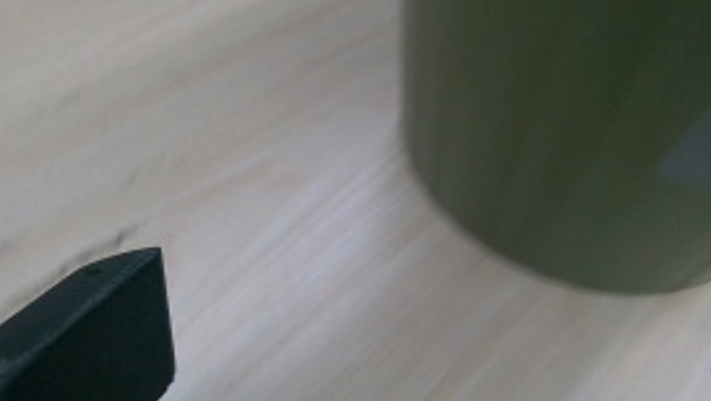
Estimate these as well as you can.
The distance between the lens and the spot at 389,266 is 8 inches.
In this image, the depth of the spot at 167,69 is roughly 11 inches.
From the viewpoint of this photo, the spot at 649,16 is 5 inches away.
